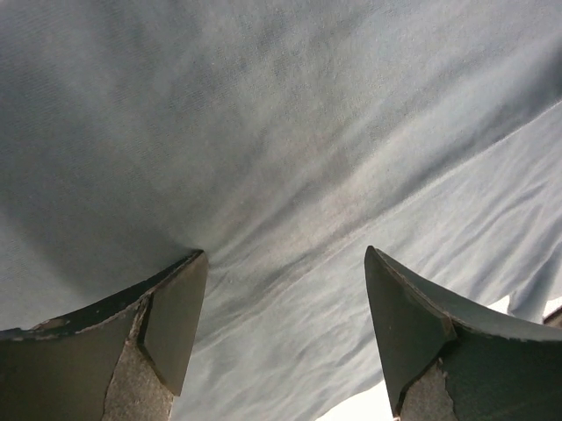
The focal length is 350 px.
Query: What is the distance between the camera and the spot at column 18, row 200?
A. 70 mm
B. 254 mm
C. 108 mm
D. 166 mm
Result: C
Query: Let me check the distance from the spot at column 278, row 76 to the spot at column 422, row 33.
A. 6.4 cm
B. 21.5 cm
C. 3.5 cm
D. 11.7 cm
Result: A
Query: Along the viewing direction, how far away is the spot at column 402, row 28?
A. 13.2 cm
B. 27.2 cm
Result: A
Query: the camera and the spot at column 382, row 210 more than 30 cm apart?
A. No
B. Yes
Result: A
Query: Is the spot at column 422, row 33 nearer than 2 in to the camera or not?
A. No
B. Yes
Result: A
